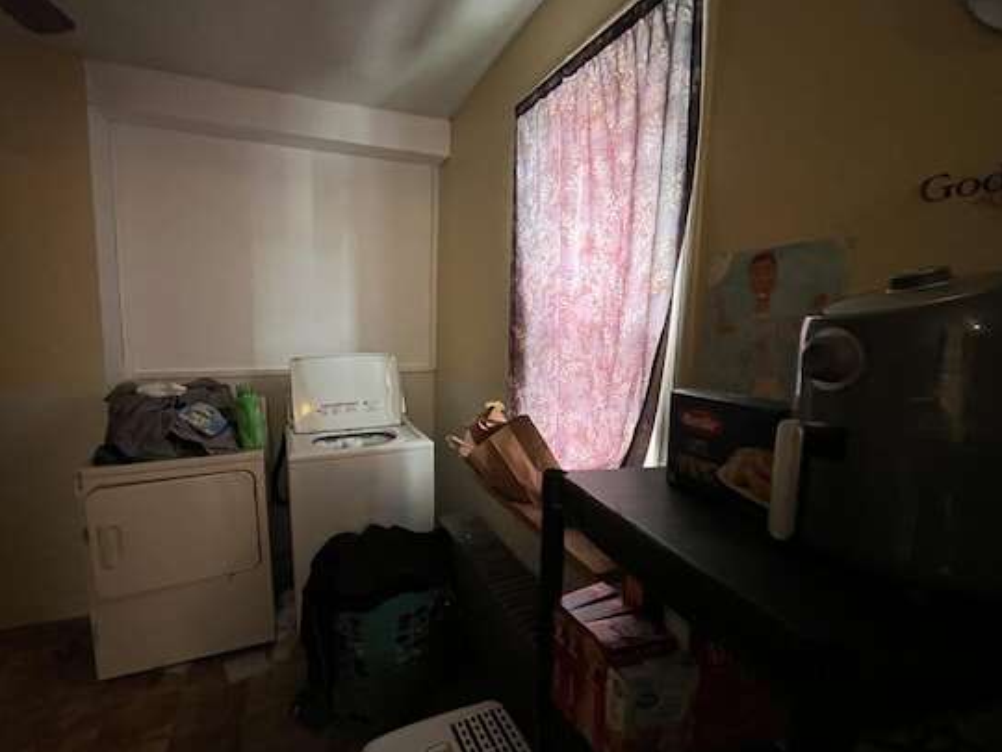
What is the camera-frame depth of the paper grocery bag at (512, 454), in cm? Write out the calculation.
Edges: (486, 435), (539, 503)
Real size parallel to the image plane ≈ 25.7 cm
Size in pixels = sqrt((539 - 486)^2 + (503 - 435)^2) = 86 px
Focal length ≈ 460 px
Distance = focal length * real size / size in pixels = 460 * 25.7 / 86 = 137.5 cm
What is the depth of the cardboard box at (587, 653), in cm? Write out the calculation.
Edges: (618, 586), (567, 719)
Real size parallel to the image plane ≈ 24.5 cm
Size in pixels = sqrt((618 - 567)^2 + (719 - 586)^2) = 142 px
Distance = focal length * real size / size in pixels = 460 * 24.5 / 142 = 79.4 cm
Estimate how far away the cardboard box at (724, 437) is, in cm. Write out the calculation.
Edges: (670, 396), (789, 415)
Real size parallel to the image plane ≈ 17.3 cm
Size in pixels = sqrt((789 - 670)^2 + (415 - 396)^2) = 121 px
Distance = focal length * real size / size in pixels = 460 * 17.3 / 121 = 65.8 cm
